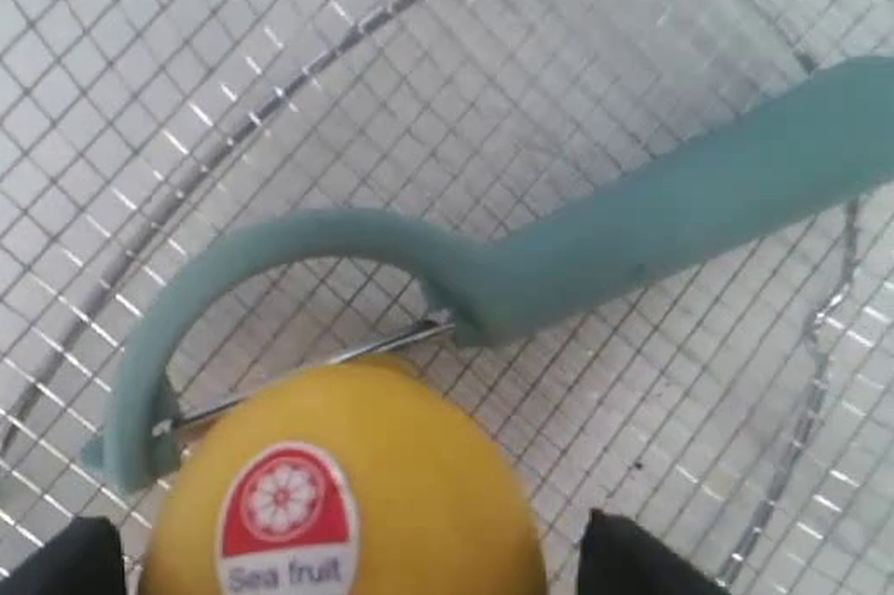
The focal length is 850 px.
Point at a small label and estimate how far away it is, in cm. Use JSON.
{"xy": [289, 525], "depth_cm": 10.3}
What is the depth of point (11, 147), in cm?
15.1
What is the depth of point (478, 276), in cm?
14.8
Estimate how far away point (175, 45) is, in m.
0.161
